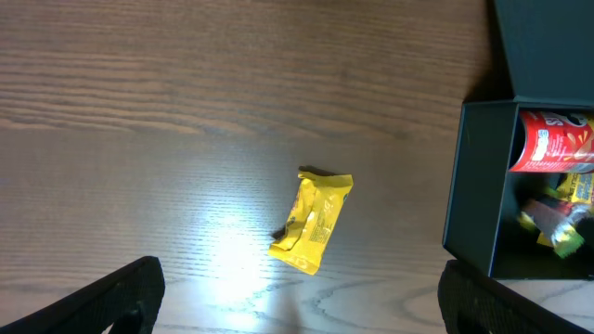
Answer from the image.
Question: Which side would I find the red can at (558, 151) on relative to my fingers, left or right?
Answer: right

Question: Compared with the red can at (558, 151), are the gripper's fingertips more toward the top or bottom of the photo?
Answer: bottom

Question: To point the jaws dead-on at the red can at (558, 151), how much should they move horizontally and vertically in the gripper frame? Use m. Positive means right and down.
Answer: 0.257, 0.044

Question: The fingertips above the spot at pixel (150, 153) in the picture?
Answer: no

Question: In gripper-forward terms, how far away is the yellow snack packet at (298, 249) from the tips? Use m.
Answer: 0.194

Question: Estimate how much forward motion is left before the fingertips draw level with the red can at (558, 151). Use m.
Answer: 0.204

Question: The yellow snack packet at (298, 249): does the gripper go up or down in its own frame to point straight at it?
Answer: down

